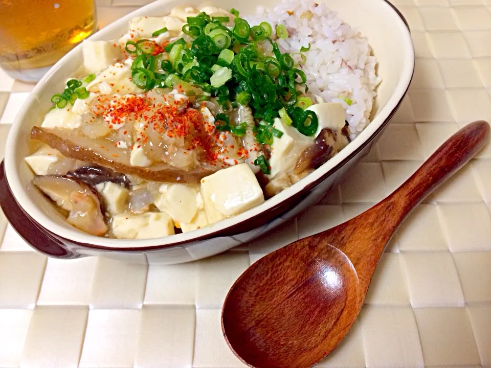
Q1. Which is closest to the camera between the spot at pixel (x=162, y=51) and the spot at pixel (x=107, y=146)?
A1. The spot at pixel (x=107, y=146)

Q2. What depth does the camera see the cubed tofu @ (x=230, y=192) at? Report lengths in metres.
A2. 0.190 m

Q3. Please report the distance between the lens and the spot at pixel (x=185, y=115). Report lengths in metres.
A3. 0.200 m

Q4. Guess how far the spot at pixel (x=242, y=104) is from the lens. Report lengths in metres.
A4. 0.212 m

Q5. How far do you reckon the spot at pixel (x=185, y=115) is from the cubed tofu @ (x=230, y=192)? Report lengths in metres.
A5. 0.037 m

